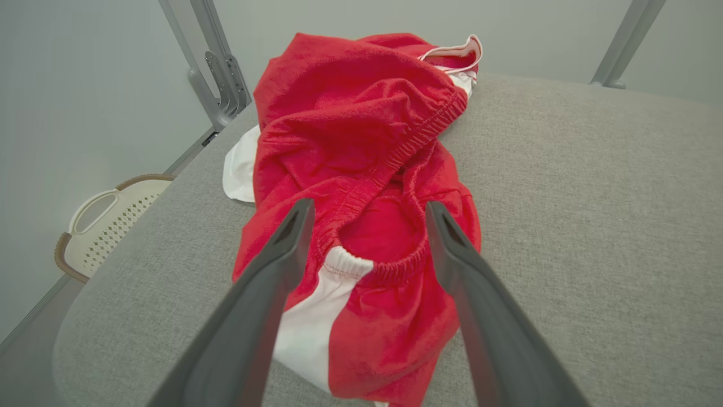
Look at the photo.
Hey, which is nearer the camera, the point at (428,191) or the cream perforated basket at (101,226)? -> point at (428,191)
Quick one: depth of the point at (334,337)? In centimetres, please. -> 12.7
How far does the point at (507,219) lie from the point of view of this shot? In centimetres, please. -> 20.4
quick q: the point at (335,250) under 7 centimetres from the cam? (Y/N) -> N
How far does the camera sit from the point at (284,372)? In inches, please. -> 6.1
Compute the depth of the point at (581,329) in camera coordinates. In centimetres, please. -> 15.6
